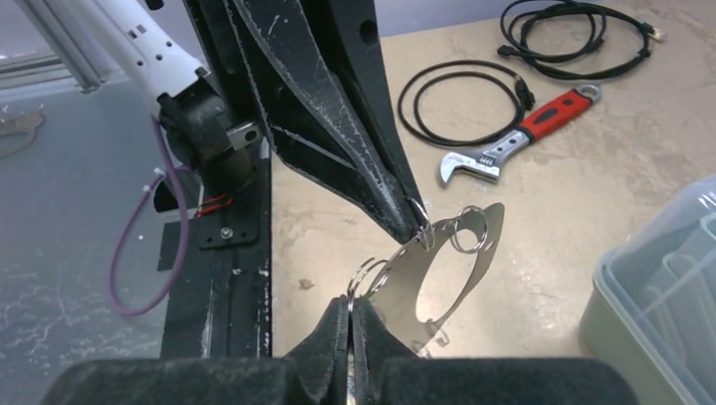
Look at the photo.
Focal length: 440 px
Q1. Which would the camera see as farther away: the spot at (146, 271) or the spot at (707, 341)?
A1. spot at (146, 271)

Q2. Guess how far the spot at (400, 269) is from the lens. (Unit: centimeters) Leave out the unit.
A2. 18.6

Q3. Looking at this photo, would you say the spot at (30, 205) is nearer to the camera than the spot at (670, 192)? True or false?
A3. False

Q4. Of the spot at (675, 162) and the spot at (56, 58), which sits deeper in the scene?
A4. spot at (56, 58)

